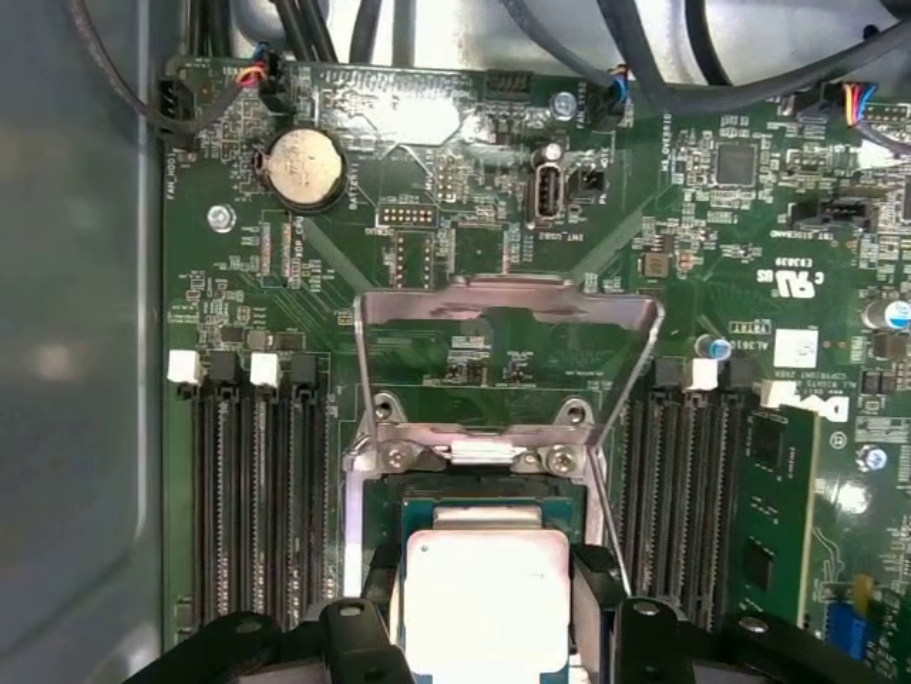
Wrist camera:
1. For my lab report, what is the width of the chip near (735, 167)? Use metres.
0.012 m
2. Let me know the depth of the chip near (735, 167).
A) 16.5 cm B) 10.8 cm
A) 16.5 cm
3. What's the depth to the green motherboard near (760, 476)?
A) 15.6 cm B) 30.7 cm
A) 15.6 cm
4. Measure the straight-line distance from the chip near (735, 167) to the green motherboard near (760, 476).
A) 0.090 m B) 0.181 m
A) 0.090 m
